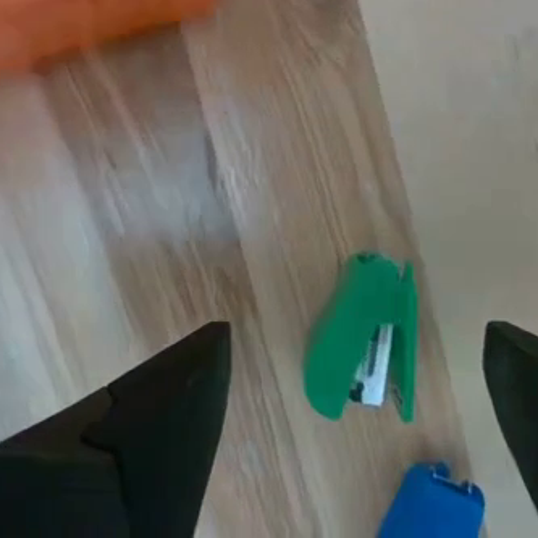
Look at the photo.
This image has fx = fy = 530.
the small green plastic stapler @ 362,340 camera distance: 123 millimetres
